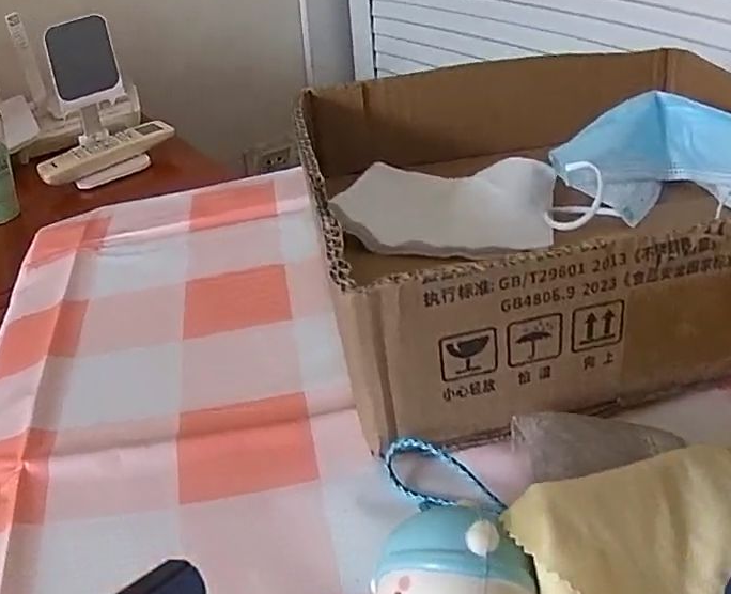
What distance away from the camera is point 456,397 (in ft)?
0.925

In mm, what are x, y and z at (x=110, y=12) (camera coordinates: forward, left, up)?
(923, 325, 359)

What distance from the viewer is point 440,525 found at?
210mm

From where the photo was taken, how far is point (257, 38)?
3.443 feet

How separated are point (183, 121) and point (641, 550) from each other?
37.43 inches

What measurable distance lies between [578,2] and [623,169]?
1.359 feet

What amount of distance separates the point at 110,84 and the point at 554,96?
0.439 meters

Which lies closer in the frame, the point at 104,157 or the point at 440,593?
the point at 440,593

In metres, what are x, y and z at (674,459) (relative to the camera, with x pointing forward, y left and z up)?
(0.231, -0.096, -0.050)

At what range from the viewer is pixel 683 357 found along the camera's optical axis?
0.293 meters

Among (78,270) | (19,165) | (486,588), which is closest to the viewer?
(486,588)

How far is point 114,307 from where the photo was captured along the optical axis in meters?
0.415

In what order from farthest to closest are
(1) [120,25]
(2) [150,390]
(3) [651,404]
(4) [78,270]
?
(1) [120,25] > (4) [78,270] > (2) [150,390] > (3) [651,404]

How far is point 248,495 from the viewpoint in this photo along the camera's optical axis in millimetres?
290

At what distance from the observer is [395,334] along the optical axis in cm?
26.2

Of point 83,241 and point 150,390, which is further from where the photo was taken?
point 83,241

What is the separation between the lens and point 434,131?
49.0 centimetres

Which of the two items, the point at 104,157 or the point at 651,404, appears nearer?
the point at 651,404

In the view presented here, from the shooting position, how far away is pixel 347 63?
1.114 metres

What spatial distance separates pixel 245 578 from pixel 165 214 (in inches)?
11.88

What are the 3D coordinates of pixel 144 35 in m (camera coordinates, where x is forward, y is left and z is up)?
(0.961, 0.288, 0.337)

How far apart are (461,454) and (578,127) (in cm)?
28.9

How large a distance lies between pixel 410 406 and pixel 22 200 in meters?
0.572
